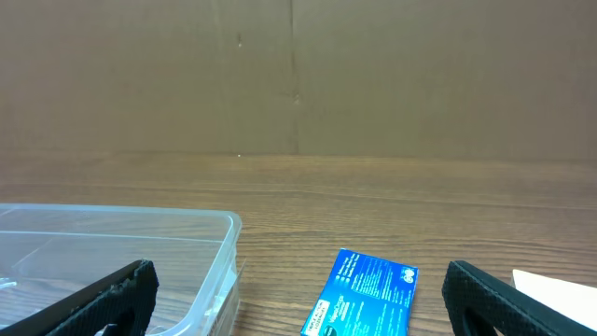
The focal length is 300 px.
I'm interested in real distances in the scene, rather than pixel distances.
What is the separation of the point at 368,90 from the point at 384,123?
7.3cm

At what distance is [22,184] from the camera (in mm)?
574

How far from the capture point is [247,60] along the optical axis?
22.25 inches

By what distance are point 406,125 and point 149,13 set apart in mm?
522

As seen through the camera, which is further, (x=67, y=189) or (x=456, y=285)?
(x=67, y=189)

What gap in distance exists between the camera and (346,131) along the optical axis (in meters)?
0.599

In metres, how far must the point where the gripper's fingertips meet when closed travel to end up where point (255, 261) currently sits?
0.286

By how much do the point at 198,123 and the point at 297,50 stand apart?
259mm

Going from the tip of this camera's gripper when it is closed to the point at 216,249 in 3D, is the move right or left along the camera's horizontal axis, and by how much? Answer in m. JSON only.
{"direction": "left", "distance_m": 0.078}

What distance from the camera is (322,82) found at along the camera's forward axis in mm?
563

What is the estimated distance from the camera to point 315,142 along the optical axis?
24.39 inches

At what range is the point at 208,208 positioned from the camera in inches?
18.83

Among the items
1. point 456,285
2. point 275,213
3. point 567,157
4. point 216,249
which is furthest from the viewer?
point 567,157

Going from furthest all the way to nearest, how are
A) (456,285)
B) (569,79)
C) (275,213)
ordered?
(569,79), (275,213), (456,285)

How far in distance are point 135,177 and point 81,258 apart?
10.63 inches

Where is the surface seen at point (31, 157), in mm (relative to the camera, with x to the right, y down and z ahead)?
(-615, -22, 697)

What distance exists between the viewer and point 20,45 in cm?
62.3

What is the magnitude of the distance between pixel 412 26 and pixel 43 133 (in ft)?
2.765

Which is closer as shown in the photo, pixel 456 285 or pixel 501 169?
pixel 456 285

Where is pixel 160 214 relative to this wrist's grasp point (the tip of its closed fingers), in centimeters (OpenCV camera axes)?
(-12.9, 1.1, 19.4)

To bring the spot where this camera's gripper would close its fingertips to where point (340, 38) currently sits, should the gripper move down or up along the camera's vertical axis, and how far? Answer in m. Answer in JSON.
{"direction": "up", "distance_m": 0.257}

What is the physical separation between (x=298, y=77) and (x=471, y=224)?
1.224 ft

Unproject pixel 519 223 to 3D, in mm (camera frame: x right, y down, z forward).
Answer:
(302, 77, 406)

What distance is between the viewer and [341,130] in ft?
1.966

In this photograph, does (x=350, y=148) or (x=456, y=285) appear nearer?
(x=456, y=285)

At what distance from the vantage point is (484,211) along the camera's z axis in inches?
17.14

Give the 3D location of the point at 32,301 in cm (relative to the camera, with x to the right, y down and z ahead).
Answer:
(-28.1, 14.3, 32.0)
